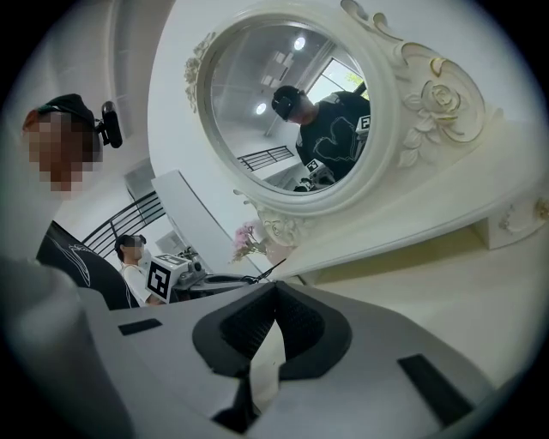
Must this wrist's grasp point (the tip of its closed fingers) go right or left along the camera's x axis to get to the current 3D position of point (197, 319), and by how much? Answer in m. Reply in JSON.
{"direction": "left", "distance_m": 0.029}

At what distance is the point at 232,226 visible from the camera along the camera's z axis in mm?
839

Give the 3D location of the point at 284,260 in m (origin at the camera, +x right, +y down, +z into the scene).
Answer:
(0.033, 0.142, 0.440)

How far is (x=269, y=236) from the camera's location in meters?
0.493

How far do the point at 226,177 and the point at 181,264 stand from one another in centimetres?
35.1

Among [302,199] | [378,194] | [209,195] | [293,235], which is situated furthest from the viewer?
[209,195]

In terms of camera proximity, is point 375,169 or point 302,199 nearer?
point 375,169

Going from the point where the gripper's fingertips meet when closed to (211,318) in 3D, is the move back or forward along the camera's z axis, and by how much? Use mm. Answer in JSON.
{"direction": "back", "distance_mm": 57}

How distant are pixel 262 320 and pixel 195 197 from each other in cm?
110.8

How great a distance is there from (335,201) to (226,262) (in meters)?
0.849

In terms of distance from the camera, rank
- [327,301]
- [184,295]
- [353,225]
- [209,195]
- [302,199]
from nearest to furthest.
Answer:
1. [327,301]
2. [184,295]
3. [353,225]
4. [302,199]
5. [209,195]

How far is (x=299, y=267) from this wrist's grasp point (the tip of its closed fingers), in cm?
22.2

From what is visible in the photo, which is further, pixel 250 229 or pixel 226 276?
pixel 250 229

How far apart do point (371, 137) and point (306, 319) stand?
262 millimetres

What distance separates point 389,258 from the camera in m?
0.215

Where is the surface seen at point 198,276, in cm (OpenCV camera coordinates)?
(-15.3, 11.5, 22.7)

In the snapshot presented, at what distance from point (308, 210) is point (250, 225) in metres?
0.308

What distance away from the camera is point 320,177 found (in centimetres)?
31.2

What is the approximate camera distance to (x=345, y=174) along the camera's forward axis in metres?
0.262

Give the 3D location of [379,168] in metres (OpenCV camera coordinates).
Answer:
(0.181, -0.088, 0.181)

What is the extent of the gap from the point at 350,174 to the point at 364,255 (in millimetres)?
154

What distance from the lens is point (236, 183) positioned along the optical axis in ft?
1.474

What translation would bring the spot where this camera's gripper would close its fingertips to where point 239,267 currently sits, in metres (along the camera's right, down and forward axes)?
(-0.252, 0.298, 0.800)

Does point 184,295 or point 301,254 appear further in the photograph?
point 301,254

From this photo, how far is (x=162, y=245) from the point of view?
8.036 ft

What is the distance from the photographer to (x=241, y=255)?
538 millimetres

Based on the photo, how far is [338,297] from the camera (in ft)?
0.225
